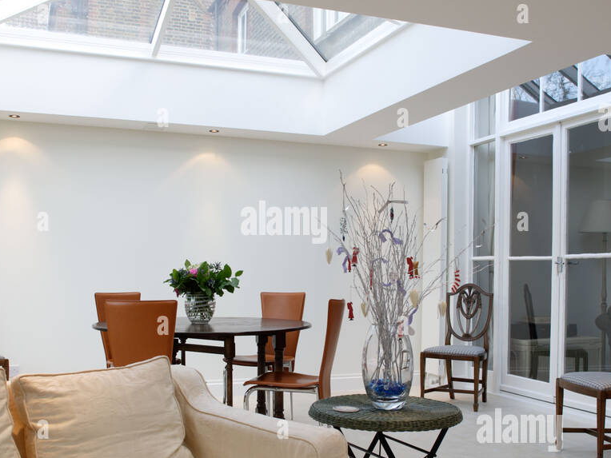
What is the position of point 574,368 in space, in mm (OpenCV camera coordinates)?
(2209, 1148, 5664)

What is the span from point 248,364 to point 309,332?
6.81 feet

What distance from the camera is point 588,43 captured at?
393 cm

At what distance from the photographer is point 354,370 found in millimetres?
7202

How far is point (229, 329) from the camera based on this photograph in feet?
13.8

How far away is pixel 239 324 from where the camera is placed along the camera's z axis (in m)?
4.66

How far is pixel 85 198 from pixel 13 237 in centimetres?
72

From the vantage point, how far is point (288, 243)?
6998 millimetres

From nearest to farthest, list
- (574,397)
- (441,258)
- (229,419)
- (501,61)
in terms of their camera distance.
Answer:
(229,419)
(501,61)
(574,397)
(441,258)

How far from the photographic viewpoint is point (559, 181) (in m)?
6.00

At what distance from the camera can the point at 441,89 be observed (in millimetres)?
5038

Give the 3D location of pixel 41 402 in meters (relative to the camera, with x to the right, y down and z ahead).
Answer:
(-0.79, 0.52, 2.02)

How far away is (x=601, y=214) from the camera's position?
5466 millimetres

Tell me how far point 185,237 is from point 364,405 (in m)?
4.23

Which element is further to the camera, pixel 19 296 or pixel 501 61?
pixel 19 296

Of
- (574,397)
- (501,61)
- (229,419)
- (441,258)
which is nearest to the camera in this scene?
(229,419)

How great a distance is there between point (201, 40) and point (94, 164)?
58.6 inches

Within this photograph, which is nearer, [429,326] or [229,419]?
[229,419]

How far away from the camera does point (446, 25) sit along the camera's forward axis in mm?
3689

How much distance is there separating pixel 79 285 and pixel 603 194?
4.53m

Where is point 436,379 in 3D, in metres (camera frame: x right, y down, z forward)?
(1.36, 1.57, 7.12)

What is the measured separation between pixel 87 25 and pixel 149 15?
52cm
